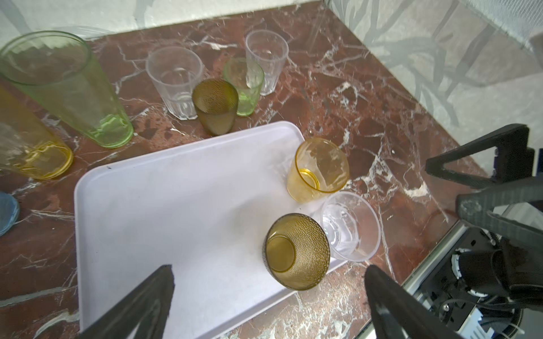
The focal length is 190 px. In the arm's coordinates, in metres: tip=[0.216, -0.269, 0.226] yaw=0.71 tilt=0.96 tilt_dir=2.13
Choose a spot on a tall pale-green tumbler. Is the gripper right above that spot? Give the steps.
Tall pale-green tumbler: pixel (49, 65)
Where the gripper would land: (241, 273)
Error right in the image ≈ -0.260 m
Error up in the image ≈ 0.219 m
Image right, in the arm's axes = (cos(yaw), sin(yaw)) = (cos(0.71), sin(0.71)) = (0.758, 0.652)
Image up, in the arm's axes = (-sin(yaw), cos(yaw)) = (-0.652, 0.758)
Move = error right × image right + error up × image up = -0.260 × (0.758, 0.652) + 0.219 × (-0.652, 0.758) = (-0.340, -0.004) m
New position = tip + move = (0.216, -0.269) + (-0.340, -0.004) = (-0.124, -0.273) m
Length of the move = √((-0.340)² + (-0.004)²) = 0.340 m
Lined up (within 0.02 m)? 0.340 ≥ 0.02, so no
